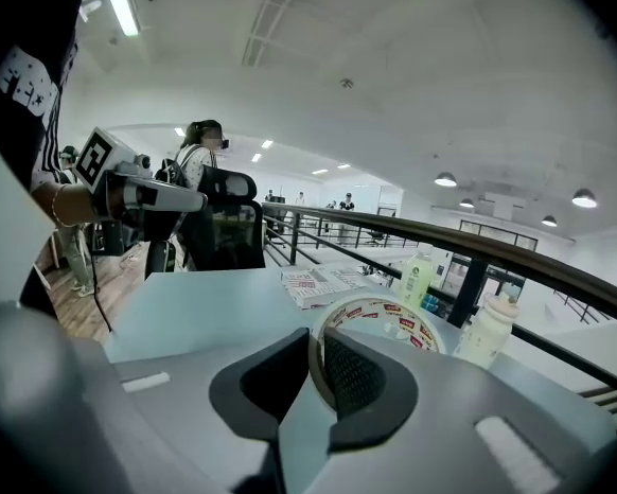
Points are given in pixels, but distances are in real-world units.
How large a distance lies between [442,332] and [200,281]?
73.4 cm

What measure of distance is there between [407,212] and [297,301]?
19.884 feet

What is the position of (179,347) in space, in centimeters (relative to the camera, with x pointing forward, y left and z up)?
(22.4, 23.9, -18.3)

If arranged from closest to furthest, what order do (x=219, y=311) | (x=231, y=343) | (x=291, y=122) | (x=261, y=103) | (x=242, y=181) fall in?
(x=231, y=343), (x=219, y=311), (x=242, y=181), (x=261, y=103), (x=291, y=122)

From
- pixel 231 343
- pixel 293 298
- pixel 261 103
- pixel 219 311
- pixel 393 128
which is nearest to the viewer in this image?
pixel 231 343

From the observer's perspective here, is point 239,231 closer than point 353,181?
Yes

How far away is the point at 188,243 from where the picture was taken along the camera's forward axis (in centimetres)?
60.2

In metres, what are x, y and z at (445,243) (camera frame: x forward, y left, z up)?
(0.450, -0.475, 0.013)

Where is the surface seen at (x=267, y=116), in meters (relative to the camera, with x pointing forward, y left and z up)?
(2.288, 0.726, 2.247)

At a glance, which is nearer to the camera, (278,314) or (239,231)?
(278,314)

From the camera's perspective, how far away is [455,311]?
1.345ft

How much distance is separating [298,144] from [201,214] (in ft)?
9.055

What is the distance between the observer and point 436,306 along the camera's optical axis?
5.580 m

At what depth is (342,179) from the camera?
18.403 feet

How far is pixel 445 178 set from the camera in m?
2.647

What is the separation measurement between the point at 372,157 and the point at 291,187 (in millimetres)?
3319

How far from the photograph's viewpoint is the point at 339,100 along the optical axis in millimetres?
2471

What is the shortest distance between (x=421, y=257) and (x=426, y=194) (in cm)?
649.3

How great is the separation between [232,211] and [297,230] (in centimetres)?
80.7

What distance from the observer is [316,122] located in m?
2.621

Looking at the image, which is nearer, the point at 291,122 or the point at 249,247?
the point at 249,247

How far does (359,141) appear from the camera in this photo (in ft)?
10.218

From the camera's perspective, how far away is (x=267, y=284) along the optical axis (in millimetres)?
507
